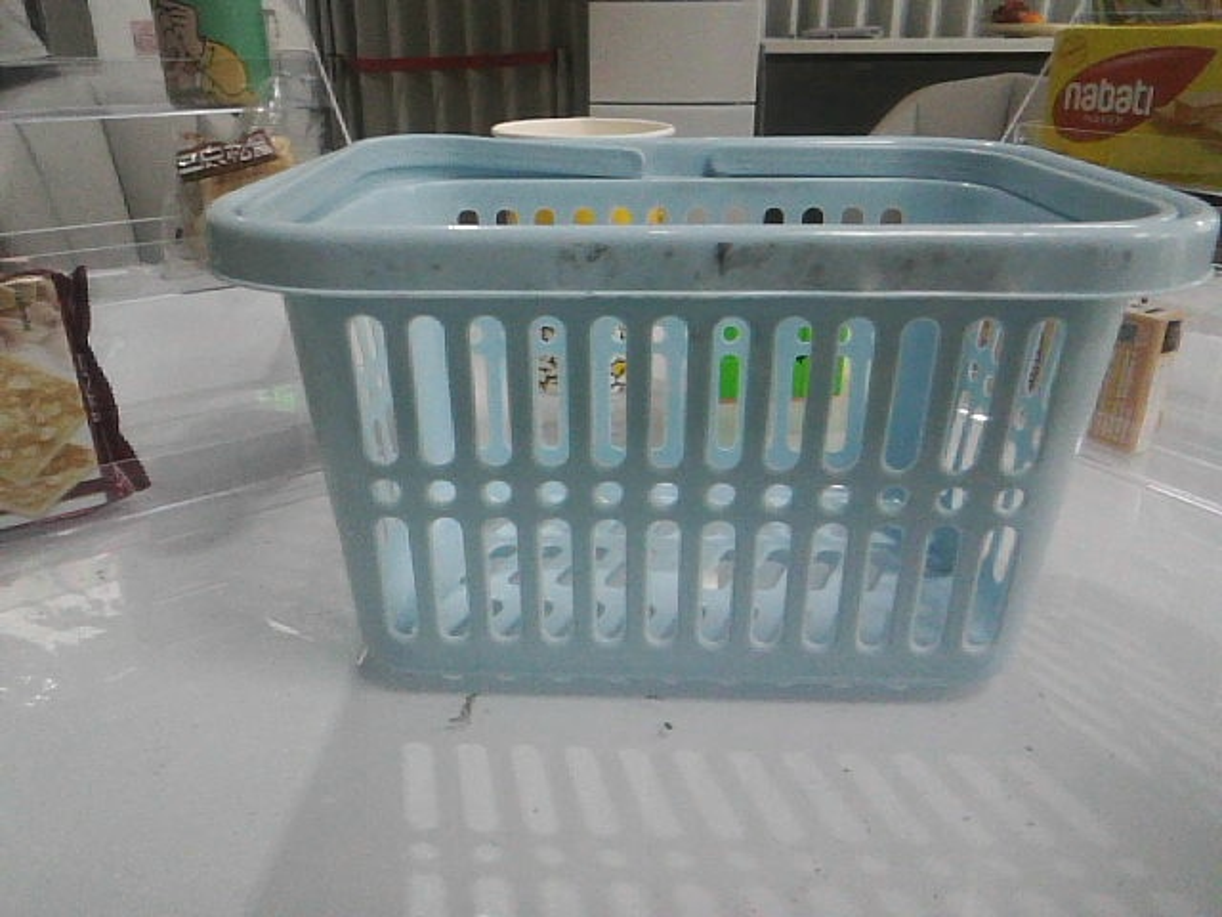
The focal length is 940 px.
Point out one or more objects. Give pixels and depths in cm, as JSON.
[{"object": "bagged bread in clear wrapper", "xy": [210, 165], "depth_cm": 54.4}, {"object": "beige small carton box", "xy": [1154, 331], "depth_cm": 52.2}, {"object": "brown cracker snack bag", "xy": [63, 442], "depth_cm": 47.1}, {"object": "yellow nabati wafer box", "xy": [1144, 100], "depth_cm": 58.7}, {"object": "beige armchair background", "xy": [995, 107], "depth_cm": 163.0}, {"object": "green cartoon snack box", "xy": [212, 54], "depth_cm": 58.6}]
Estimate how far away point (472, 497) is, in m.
0.320
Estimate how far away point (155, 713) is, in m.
0.352
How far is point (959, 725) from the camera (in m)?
0.346
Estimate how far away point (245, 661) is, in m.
0.383
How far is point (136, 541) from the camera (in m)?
0.472
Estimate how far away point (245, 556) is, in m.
0.457
